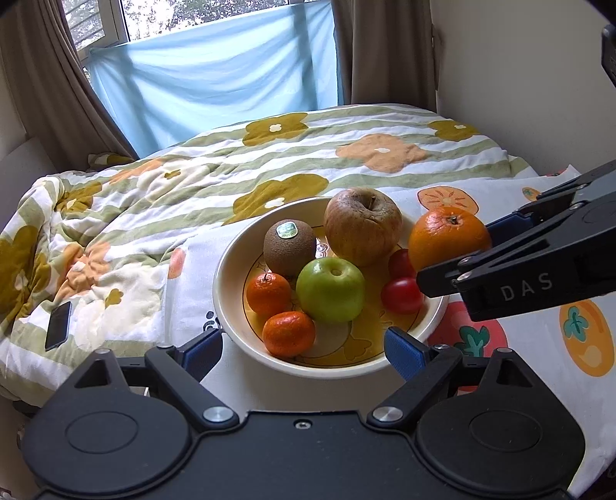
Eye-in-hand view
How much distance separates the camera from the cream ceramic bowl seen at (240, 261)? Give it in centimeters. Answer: The cream ceramic bowl seen at (240, 261) has a depth from the camera of 27.4 cm.
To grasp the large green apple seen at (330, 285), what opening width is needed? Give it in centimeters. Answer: To fit around the large green apple seen at (330, 285), the fingers should spread 5.0 cm.
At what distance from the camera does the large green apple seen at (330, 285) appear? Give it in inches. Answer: The z-distance from the camera to the large green apple seen at (330, 285) is 7.9 in.
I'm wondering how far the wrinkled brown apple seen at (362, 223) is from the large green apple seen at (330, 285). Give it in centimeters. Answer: The direct distance between the large green apple seen at (330, 285) and the wrinkled brown apple seen at (362, 223) works out to 6.2 cm.
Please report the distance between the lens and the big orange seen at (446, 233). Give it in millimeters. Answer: The range from the camera to the big orange seen at (446, 233) is 156 mm.
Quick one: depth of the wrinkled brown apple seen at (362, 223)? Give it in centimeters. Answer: The range from the camera to the wrinkled brown apple seen at (362, 223) is 22.6 cm.
